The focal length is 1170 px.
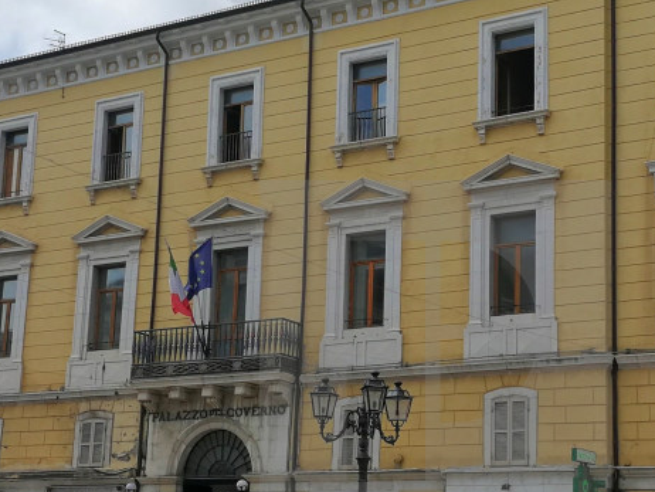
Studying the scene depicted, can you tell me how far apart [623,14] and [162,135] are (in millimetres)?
11327

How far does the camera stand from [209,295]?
86.5ft

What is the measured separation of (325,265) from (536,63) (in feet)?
19.9

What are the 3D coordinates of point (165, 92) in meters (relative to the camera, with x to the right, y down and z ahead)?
(-3.82, -3.61, 28.71)

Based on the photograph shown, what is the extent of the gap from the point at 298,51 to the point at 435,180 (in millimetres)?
5078

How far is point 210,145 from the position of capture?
27.5 meters

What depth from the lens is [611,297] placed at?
2129 cm

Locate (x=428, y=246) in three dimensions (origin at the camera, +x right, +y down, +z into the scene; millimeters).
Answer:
(2054, 3, 23602)

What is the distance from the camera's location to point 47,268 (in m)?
29.3

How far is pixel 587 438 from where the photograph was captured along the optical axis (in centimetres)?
2075

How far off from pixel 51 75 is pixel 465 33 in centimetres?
1168

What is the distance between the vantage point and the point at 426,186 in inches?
943

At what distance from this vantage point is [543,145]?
892 inches

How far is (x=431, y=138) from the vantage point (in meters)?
24.2

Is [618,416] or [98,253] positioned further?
[98,253]

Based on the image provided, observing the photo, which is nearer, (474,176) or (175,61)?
(474,176)

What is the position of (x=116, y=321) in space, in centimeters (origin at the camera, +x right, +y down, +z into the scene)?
(-492, 179, 2806)

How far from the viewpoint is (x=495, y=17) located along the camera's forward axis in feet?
78.9

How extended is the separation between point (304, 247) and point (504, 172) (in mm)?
4850

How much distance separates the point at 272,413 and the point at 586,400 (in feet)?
22.8
